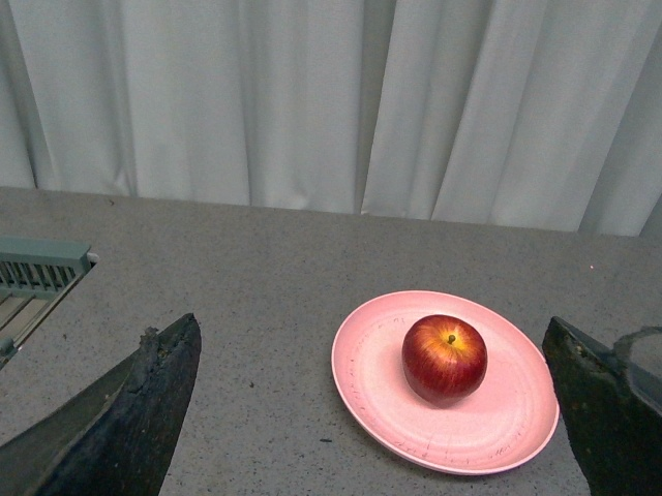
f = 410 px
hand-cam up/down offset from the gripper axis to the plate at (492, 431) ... 26.8 centimeters down
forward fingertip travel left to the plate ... 17.0 centimeters
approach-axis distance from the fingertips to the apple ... 19.9 centimeters
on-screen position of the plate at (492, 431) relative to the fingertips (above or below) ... below
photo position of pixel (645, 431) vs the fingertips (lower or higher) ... lower
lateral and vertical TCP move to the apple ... 9.4 centimeters right; 19.5 centimeters down
